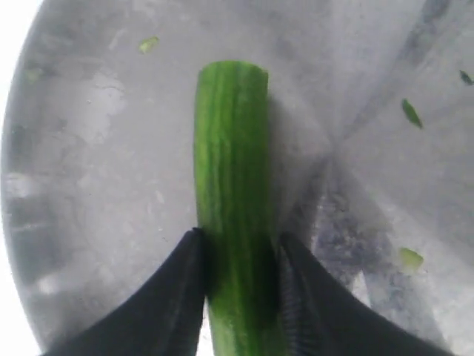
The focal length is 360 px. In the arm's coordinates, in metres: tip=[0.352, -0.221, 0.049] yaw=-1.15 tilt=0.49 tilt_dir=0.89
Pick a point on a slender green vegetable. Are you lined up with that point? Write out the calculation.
Slender green vegetable: at (231, 193)
Going straight down, the gripper lands at: (240, 258)
Offset right in the image ≈ 0.000 m
Offset up in the image ≈ 0.021 m
Image right, in the arm's axes = (cos(yaw), sin(yaw)) = (cos(-1.15), sin(-1.15)) = (0.408, -0.913)
Image up, in the arm's axes = (-sin(yaw), cos(yaw)) = (0.913, 0.408)
Move = offset right × image right + offset up × image up = 0.000 × (0.408, -0.913) + 0.021 × (0.913, 0.408) = (0.019, 0.009) m
Target = tip + move = (0.352, -0.221) + (0.019, 0.009) = (0.371, -0.212) m
Length of the move = √(0.019² + 0.009²) = 0.021 m
Lined up (within 0.02 m)? 0.021 ≥ 0.02, so no
